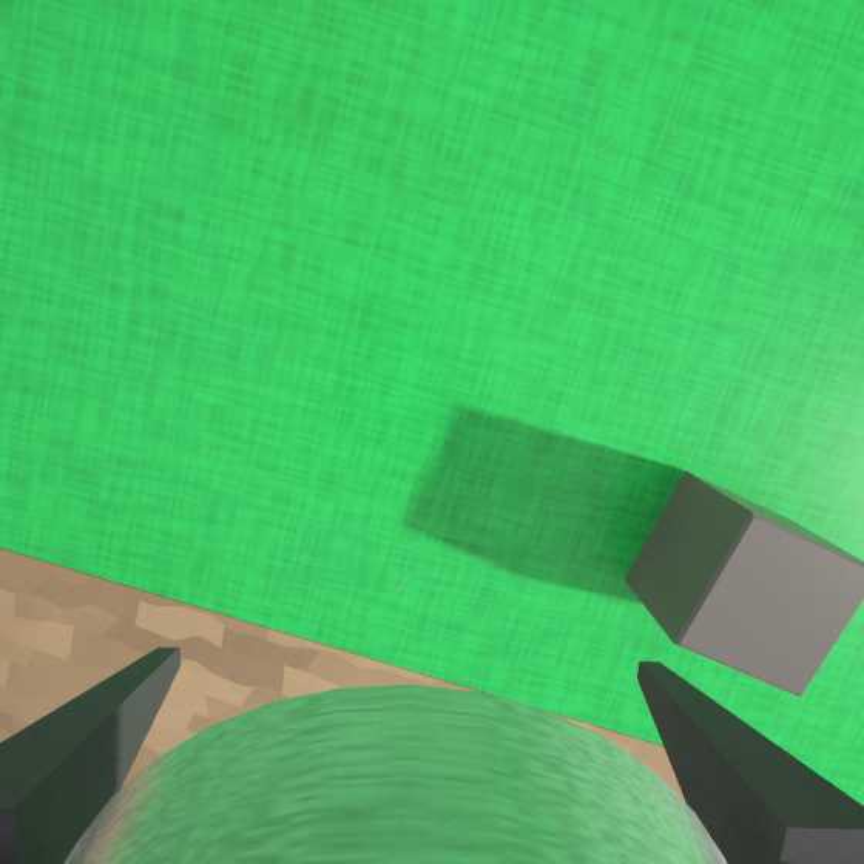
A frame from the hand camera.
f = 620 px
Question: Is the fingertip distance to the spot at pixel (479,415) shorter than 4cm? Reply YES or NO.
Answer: NO

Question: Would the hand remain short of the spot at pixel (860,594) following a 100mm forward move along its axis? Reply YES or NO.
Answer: NO

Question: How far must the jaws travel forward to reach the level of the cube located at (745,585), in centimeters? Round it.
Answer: The gripper's remaining advance to be level with the cube located at (745,585) is 5cm.

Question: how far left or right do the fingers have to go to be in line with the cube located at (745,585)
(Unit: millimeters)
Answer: The sideways correction needed to align the end effector with the cube located at (745,585) is 93mm right.

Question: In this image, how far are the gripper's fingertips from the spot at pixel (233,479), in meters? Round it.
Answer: The separation between the fingertips and the spot at pixel (233,479) measures 0.11m.

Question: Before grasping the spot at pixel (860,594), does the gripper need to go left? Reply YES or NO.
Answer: NO

